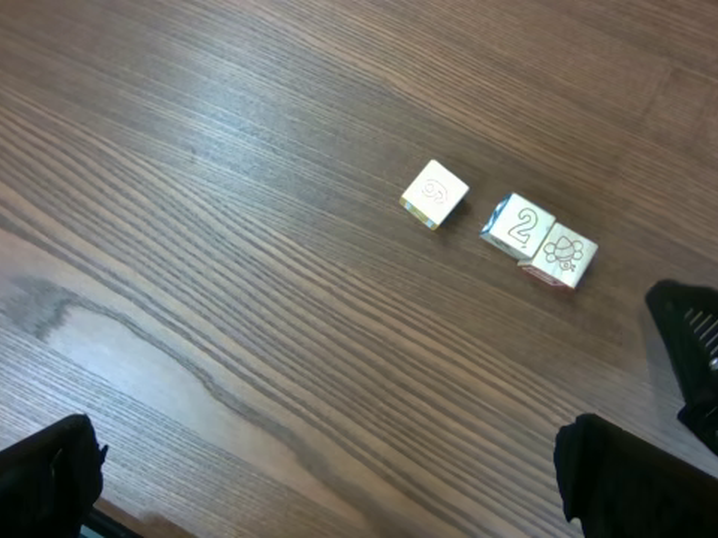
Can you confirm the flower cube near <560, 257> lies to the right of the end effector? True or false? true
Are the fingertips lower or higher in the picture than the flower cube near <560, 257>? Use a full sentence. The fingertips are lower in the picture.
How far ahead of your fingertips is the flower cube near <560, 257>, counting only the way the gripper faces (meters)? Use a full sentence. The fingertips would come level with the flower cube near <560, 257> after a forward move of 0.193 meters.
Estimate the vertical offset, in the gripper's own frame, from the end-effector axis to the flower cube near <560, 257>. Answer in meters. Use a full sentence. The TCP, moving up or down in the tool frame to center on the flower cube near <560, 257>, needs to go 0.049 meters down.
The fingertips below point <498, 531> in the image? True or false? False.
